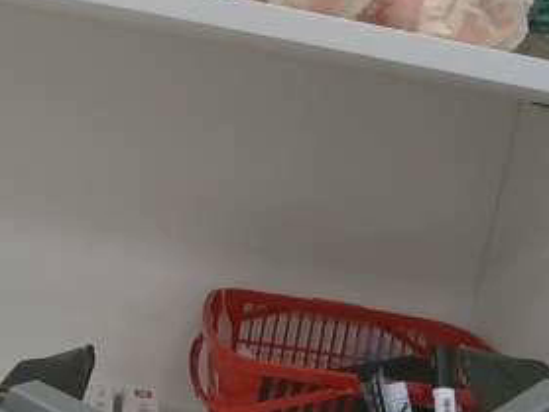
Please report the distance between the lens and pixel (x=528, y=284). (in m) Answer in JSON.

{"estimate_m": 0.638}

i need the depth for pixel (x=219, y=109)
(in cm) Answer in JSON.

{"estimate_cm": 66.8}

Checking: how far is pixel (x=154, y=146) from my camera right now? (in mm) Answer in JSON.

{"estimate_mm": 667}

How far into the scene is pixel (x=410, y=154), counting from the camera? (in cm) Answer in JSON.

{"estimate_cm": 69.7}

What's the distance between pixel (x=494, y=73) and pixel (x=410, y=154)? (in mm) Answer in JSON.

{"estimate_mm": 248}

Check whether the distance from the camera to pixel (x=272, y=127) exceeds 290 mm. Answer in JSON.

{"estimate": true}

